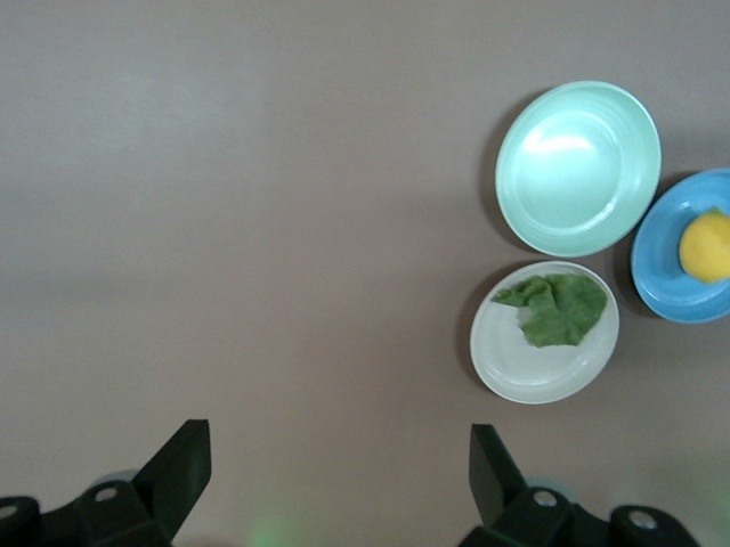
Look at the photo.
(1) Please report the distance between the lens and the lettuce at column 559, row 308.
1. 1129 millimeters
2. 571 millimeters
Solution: 2. 571 millimeters
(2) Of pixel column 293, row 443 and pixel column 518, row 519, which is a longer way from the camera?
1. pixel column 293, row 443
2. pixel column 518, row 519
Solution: 1. pixel column 293, row 443
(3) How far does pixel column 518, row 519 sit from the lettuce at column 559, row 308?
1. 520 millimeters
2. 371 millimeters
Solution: 1. 520 millimeters
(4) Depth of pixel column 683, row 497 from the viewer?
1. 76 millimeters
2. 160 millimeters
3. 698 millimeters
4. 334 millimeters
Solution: 3. 698 millimeters
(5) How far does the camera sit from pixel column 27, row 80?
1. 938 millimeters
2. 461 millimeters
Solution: 2. 461 millimeters
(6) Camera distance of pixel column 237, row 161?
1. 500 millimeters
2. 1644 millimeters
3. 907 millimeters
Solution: 1. 500 millimeters
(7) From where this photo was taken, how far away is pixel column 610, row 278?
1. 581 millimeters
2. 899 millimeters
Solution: 1. 581 millimeters
